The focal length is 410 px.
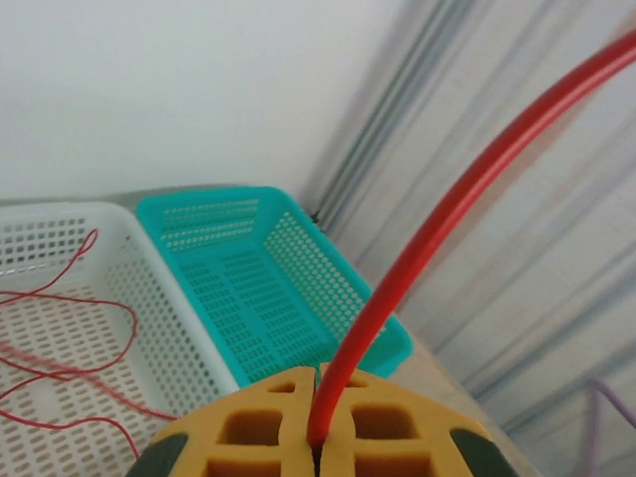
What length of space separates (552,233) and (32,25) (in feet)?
2.328

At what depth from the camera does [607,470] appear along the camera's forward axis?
0.639 m

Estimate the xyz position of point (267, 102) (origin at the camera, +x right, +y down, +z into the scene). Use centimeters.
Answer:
(-8.0, -21.3, 63.5)

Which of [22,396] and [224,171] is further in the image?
[224,171]

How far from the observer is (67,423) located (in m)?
0.398

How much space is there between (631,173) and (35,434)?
767mm

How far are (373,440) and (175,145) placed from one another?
585mm

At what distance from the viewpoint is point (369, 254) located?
863mm

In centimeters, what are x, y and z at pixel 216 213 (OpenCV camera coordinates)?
(-15.6, -3.9, 62.8)

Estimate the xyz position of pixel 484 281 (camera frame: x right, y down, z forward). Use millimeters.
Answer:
(289, 75, 714)

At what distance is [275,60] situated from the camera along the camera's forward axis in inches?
23.03

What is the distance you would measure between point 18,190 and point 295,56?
409 mm

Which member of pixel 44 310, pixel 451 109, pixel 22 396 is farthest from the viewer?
pixel 451 109

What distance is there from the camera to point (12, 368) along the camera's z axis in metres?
0.410

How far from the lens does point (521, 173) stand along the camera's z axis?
64.7cm

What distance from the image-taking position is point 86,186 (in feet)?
1.770

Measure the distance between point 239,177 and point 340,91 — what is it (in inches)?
9.37

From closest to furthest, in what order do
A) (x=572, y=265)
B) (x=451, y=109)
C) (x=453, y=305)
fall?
(x=572, y=265) → (x=451, y=109) → (x=453, y=305)

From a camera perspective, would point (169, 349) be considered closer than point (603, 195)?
Yes

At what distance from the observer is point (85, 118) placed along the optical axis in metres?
0.471

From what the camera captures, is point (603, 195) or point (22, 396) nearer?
point (22, 396)

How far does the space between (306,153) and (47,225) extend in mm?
478

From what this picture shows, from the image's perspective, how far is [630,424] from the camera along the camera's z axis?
1.998 ft
